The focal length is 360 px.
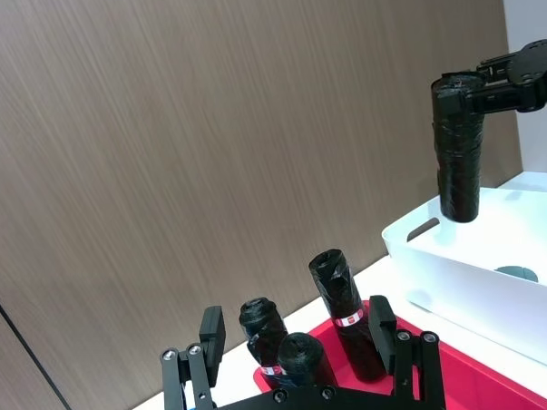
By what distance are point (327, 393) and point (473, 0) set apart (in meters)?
0.811

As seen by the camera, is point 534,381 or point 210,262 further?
point 210,262

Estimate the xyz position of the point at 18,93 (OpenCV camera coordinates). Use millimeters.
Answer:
(-297, -130, 417)

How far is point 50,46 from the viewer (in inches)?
16.64

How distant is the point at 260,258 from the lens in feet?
1.902

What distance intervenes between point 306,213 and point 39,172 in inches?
15.03

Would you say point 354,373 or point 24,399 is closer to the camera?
point 354,373

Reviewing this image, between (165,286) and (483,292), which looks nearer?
(483,292)

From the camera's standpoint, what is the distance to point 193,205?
52.2 centimetres

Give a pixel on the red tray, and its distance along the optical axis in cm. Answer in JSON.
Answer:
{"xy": [498, 391], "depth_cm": 30.7}

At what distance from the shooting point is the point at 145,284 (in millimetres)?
510

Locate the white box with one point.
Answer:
(444,255)

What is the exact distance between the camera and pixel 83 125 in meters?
0.449

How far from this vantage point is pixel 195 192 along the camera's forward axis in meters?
0.520

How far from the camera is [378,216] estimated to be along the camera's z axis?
66.8 centimetres

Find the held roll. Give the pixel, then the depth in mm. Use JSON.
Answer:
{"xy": [458, 163], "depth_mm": 339}

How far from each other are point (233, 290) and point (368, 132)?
35.6cm

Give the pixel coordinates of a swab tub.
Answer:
[518,273]

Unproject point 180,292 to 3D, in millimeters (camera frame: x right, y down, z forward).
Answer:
(-137, 129, 532)

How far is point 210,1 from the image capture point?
0.488m

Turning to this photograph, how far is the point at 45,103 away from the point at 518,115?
2.896 feet
